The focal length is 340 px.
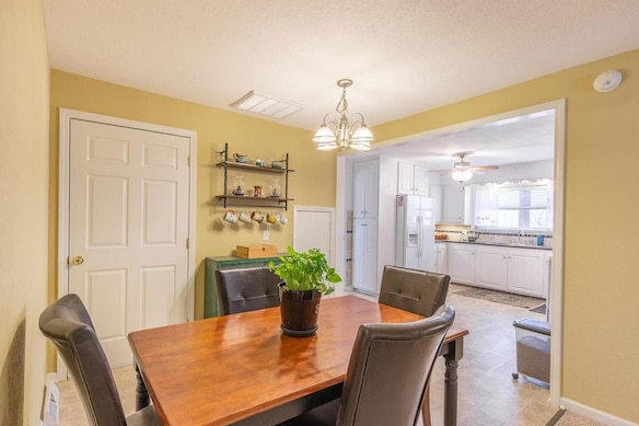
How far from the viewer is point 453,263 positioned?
6.53 meters

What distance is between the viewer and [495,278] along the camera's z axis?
5.90 metres

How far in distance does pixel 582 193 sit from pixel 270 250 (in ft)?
8.21

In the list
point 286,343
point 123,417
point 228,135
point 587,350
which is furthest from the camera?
point 228,135

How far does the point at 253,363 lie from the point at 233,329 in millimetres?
398

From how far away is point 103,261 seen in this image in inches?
106

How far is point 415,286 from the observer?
2.18 metres

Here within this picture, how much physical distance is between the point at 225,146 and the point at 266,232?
3.30 feet

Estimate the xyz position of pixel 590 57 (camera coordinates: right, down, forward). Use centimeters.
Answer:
(177, -102, 230)

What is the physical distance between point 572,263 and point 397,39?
1906 mm

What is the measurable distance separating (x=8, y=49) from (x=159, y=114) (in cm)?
208

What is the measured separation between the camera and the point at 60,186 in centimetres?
250

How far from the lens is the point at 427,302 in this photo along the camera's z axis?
2084mm

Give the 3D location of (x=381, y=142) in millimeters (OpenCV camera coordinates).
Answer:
(681, -779, 3801)

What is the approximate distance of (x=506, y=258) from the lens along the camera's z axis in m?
5.77

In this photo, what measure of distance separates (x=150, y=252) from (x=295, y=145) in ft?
6.42

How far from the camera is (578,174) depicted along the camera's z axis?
93.3 inches

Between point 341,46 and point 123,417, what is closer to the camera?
point 123,417

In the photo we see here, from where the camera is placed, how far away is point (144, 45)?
2.15 m

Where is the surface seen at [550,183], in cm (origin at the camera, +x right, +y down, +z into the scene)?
(390, -50, 587)

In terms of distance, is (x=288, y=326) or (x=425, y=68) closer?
(x=288, y=326)

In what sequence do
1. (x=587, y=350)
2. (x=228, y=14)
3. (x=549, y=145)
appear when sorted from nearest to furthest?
(x=228, y=14)
(x=587, y=350)
(x=549, y=145)

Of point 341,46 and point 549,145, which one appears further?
point 549,145
